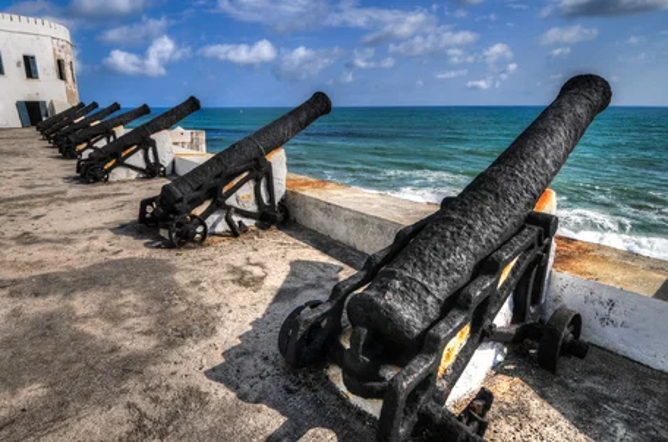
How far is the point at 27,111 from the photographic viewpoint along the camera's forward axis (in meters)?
31.8

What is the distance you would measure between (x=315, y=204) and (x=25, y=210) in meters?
5.44

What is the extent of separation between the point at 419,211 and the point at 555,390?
2831 millimetres

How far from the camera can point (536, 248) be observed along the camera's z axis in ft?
10.2

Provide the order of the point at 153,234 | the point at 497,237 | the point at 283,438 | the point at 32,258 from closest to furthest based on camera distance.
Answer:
the point at 283,438 < the point at 497,237 < the point at 32,258 < the point at 153,234

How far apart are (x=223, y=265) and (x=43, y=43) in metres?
37.3

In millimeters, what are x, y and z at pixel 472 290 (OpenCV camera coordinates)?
(760, 388, 2495)

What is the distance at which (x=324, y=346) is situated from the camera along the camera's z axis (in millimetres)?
2899

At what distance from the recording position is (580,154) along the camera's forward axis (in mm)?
35302

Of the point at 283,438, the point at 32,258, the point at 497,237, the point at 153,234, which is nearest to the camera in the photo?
the point at 283,438

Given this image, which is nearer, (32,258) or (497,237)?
(497,237)

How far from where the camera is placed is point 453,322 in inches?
93.2

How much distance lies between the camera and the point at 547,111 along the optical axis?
140 inches

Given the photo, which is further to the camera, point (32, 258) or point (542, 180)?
point (32, 258)

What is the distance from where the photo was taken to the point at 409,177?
24975 mm

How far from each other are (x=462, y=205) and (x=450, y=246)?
1.39 feet

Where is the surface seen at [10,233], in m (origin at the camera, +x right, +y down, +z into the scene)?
(-4.77, 0.18, 5.96)

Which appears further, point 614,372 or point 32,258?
point 32,258

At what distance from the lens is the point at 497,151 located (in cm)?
3865

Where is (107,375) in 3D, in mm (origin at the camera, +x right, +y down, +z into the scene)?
(-1563, 1067, 2852)

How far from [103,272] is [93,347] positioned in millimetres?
1668

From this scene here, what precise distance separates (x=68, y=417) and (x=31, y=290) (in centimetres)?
229

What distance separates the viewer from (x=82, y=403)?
2565 millimetres
